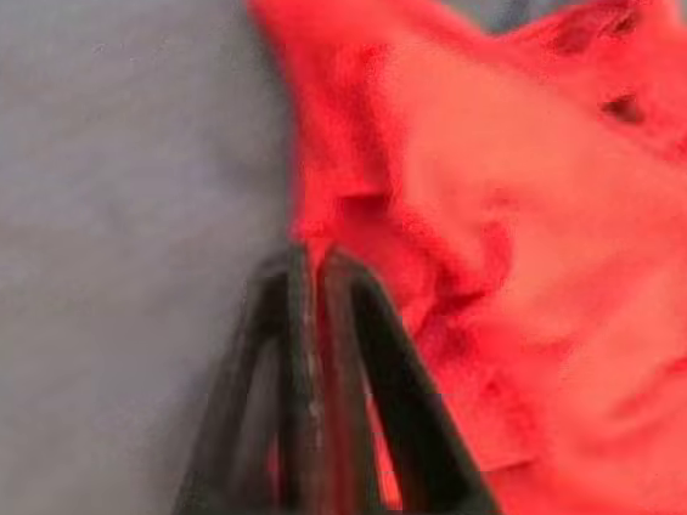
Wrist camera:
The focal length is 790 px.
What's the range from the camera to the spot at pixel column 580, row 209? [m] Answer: 0.287m
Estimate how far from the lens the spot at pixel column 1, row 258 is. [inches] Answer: 9.3in
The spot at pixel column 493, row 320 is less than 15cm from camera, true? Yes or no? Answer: No
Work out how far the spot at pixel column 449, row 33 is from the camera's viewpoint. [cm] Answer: 26.9cm
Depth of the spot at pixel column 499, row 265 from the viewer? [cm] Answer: 26.3cm
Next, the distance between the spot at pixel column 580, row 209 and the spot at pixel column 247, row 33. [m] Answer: 0.130m
